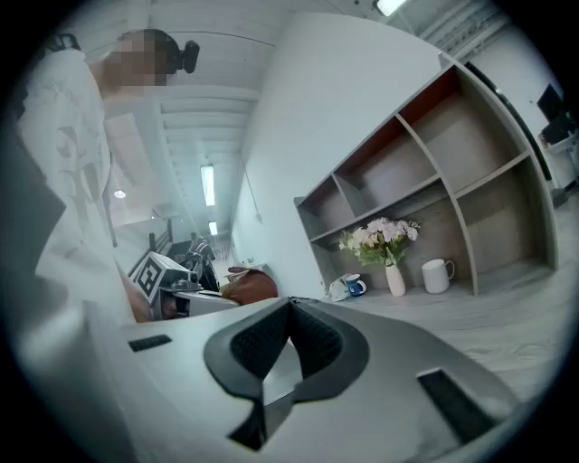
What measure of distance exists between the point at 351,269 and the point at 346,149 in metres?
0.618

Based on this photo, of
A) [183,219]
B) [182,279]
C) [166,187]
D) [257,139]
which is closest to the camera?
[182,279]

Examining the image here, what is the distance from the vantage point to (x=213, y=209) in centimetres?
351.8

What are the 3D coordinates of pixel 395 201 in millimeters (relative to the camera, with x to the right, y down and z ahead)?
(315, -80, 340)

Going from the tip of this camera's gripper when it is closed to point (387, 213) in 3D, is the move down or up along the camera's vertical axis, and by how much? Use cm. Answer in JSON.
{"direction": "up", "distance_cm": 10.9}

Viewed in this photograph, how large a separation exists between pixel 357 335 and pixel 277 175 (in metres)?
1.313

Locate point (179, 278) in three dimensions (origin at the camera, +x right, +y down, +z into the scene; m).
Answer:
(-0.197, 0.090, 0.199)

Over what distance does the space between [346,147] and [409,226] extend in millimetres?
462

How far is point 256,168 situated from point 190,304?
5.751 feet

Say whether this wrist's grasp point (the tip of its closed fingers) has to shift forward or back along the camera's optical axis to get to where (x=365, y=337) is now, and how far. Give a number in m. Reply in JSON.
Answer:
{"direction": "back", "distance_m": 0.058}

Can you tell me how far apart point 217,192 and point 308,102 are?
291.3 cm

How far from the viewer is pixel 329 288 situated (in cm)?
64.1

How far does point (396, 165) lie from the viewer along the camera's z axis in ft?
1.338

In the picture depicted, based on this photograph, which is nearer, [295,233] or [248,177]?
[295,233]

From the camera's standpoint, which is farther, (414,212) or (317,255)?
(317,255)

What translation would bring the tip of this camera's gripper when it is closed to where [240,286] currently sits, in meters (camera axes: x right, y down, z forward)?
(-0.071, 0.040, 0.094)

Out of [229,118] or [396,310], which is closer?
[396,310]

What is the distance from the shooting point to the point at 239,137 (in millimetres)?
1889

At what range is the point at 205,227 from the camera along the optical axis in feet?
14.277

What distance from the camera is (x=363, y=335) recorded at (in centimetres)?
5.1

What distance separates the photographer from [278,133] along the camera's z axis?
1.074 metres

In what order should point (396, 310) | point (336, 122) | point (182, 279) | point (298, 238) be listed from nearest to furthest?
point (182, 279), point (396, 310), point (336, 122), point (298, 238)

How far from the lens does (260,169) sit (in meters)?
1.553

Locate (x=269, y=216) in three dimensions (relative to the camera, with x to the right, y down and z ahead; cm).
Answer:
(-23.5, -13.6, 157.8)

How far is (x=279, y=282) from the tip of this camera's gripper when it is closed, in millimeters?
1750

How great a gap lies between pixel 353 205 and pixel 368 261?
0.230 meters

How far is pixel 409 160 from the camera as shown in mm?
364
